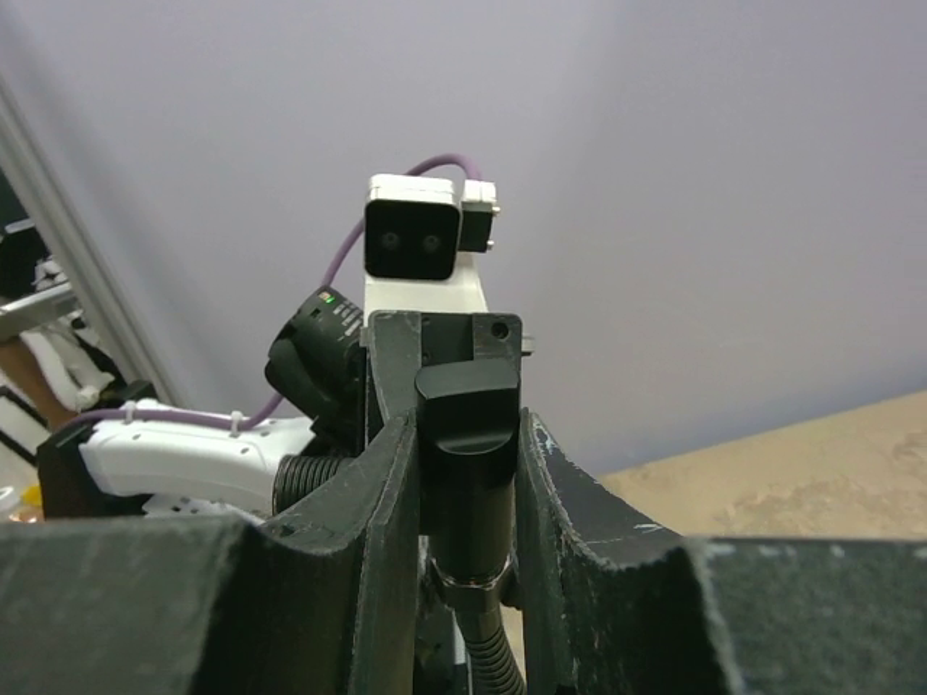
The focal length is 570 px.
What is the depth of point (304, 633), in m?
0.052
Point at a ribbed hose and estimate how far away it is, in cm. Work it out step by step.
Location: (497, 674)
Opposite edges: (470, 659), (509, 646)
Apparent size = sqrt((509 - 470)^2 + (659 - 646)^2) = 41 px
Actual size ≈ 1.3 cm
Distance from the camera = focal length * actual size / apparent size = 570 * 1.3 / 41 = 18.1 cm
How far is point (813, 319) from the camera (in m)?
0.702
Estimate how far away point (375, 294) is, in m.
0.260
